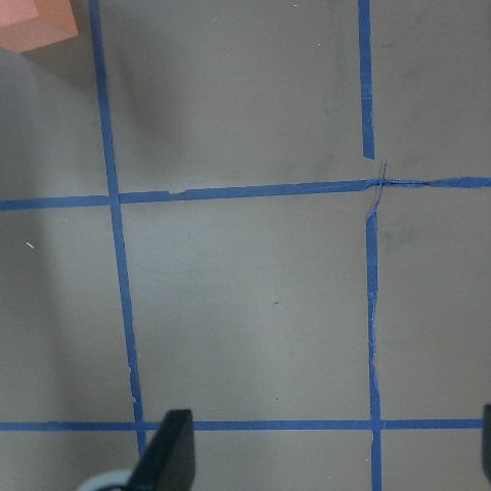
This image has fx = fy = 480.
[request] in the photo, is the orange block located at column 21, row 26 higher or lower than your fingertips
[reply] higher
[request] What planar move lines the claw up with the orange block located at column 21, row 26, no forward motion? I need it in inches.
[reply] 9.4 in left, 8.3 in up
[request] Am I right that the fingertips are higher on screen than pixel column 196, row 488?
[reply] yes
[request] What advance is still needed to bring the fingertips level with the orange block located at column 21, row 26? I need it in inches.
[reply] roughly 9.5 in
